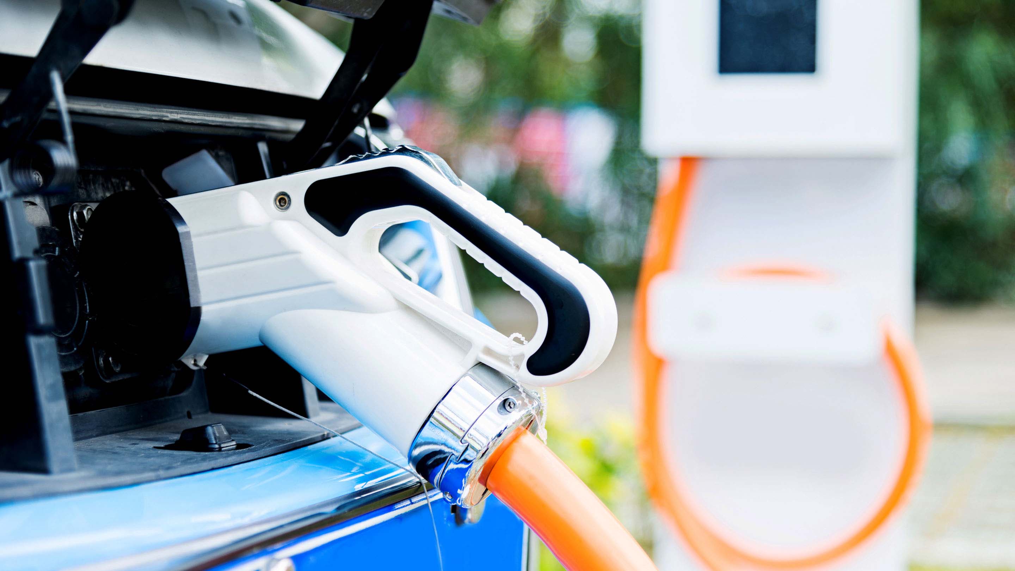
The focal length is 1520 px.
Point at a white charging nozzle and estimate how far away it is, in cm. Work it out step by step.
Position in the image: (346, 289)
Edges: (82, 241), (610, 338)
Span in the image = sqrt((610 - 82)^2 + (338 - 241)^2) = 537 px
Real span: about 26.8 cm
Distance from the camera = focal length * real span / span in the image = 1520 * 26.8 / 537 = 75.9 cm
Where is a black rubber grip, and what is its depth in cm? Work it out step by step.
Position in the image: (479, 234)
Edges: (323, 179), (589, 329)
Span in the image = sqrt((589 - 323)^2 + (329 - 179)^2) = 305 px
Real span: about 14.9 cm
Distance from the camera = focal length * real span / span in the image = 1520 * 14.9 / 305 = 74.3 cm
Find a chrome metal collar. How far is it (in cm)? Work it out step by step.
Position in the image: (471, 432)
Edges: (431, 483), (511, 380)
Span in the image = sqrt((511 - 431)^2 + (483 - 380)^2) = 130 px
Real span: about 6.3 cm
Distance from the camera = focal length * real span / span in the image = 1520 * 6.3 / 130 = 73.7 cm
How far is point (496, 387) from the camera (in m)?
0.74
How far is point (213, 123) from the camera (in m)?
0.82
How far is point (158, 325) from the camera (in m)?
0.77
